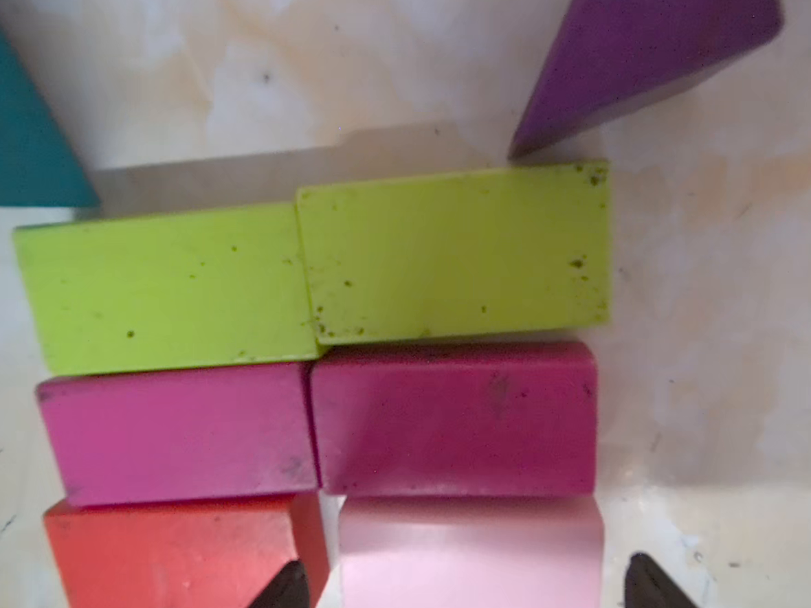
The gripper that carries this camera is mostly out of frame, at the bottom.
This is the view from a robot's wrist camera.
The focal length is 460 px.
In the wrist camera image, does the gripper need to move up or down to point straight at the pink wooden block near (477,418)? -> up
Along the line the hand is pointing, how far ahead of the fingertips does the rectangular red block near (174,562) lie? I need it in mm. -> 12
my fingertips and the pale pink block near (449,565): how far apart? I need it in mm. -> 11
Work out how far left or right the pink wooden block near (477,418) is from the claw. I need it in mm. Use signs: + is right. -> 3
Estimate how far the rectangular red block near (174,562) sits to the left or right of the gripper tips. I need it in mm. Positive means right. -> -68
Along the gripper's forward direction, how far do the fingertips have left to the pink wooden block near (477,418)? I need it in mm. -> 17
